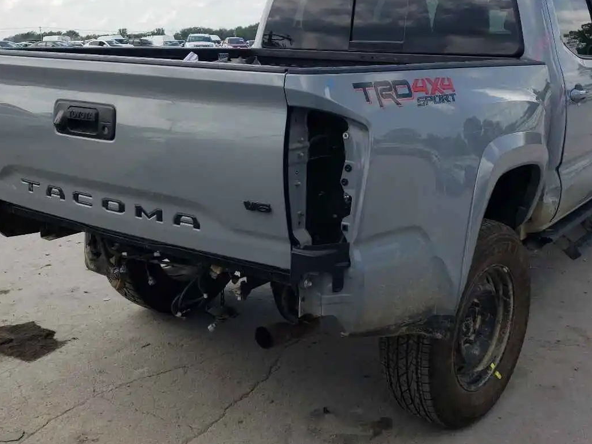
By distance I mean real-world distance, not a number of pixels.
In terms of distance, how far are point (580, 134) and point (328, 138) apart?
218 cm

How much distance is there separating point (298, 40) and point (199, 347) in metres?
2.02

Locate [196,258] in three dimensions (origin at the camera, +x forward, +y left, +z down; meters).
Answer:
(2.78, 0.38, 0.14)

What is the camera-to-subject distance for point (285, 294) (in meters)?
2.72

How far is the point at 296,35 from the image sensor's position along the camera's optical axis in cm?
462

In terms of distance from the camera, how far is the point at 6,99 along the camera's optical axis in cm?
323

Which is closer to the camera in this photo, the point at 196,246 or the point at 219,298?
the point at 196,246

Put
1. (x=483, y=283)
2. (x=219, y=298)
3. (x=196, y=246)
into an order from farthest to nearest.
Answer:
(x=219, y=298)
(x=483, y=283)
(x=196, y=246)

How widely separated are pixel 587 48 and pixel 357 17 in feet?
4.65

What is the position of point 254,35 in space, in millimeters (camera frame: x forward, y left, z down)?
(5360, 315, -1409)

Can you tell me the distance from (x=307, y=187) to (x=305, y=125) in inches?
8.2

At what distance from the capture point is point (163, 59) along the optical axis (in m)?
2.94

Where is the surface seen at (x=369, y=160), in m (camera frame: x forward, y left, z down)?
(2.39, -0.25, -0.21)

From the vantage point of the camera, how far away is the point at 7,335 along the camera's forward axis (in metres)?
4.28

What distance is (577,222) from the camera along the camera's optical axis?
4.41 meters

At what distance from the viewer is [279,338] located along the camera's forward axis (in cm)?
280

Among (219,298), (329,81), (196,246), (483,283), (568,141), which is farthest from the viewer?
(219,298)

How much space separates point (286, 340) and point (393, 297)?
0.48 metres

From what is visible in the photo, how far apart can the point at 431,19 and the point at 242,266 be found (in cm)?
207

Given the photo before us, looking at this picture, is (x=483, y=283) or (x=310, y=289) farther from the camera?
(x=483, y=283)

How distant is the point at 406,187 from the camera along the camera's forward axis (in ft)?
8.30

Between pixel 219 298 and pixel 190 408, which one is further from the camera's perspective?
pixel 219 298

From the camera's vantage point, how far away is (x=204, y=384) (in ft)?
12.1
